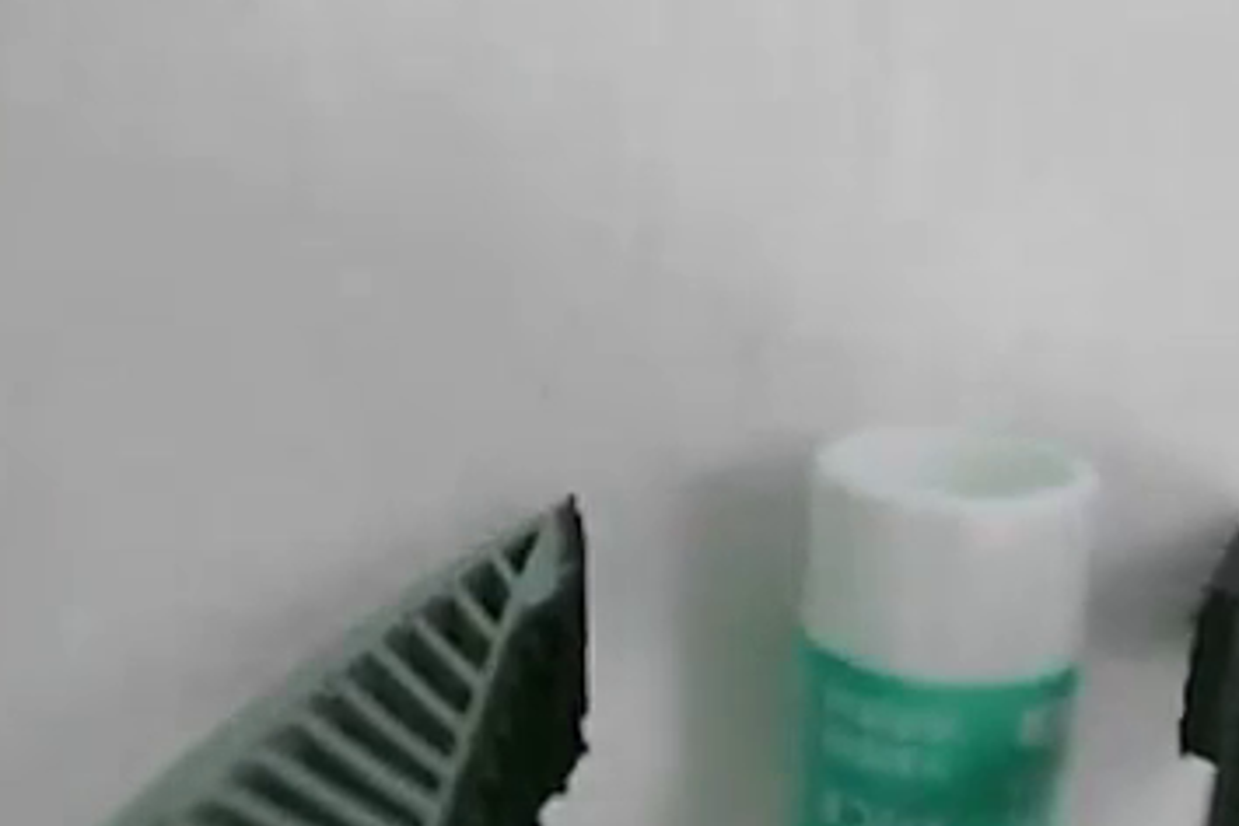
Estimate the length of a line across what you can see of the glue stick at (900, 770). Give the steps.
Real size ≈ 2.0 cm
Endpoints: (796, 764), (1058, 781)
Apparent size = √((1058 − 796)² + (781 − 764)²) = 263 px
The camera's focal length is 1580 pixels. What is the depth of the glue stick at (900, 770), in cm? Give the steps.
Distance = focal length × real size / apparent size = 1580 × 2.0 / 263 = 12.0 cm
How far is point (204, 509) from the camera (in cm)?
14.1
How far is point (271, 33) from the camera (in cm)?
13.2
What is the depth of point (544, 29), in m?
0.13
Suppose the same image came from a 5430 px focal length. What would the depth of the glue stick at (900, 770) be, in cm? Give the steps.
Distance = focal length × real size / apparent size = 5430 × 2.0 / 263 = 41.3 cm
